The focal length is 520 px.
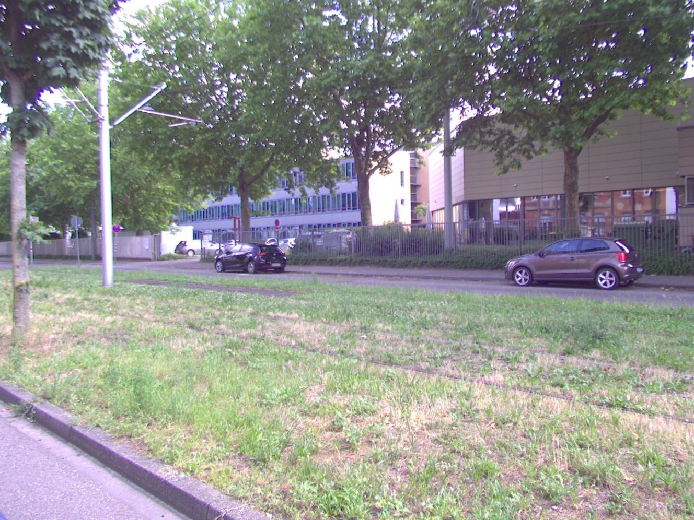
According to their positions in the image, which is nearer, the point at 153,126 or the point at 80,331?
the point at 80,331

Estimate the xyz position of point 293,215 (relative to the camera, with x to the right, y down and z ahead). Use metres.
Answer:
(-6.27, -5.26, 63.14)

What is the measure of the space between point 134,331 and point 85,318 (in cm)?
223

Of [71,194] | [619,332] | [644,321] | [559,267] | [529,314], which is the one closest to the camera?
[619,332]

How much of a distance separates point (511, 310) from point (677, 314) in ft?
8.90

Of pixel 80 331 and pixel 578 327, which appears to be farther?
pixel 80 331

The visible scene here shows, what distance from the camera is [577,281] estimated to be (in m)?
14.2

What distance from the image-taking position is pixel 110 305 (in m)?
12.2

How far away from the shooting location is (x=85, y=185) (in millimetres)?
41446

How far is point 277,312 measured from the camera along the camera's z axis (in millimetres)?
10038

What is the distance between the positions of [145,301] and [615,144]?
22011 millimetres

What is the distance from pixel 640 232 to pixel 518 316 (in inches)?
558

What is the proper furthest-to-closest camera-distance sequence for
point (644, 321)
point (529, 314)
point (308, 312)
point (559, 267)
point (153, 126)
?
point (153, 126)
point (559, 267)
point (308, 312)
point (529, 314)
point (644, 321)

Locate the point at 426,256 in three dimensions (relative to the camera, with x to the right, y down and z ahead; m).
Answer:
(3.71, -0.16, 24.15)

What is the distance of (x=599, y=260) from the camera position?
45.3 feet

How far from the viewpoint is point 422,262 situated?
76.4 feet

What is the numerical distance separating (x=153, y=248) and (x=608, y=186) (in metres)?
32.8

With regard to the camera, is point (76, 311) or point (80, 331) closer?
point (80, 331)

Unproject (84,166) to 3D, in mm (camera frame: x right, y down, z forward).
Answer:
(-24017, -8438, 49539)

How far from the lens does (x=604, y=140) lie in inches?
967

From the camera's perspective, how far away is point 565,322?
7.25 meters

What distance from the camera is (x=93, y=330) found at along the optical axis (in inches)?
346

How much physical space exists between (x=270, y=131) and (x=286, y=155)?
16.4ft
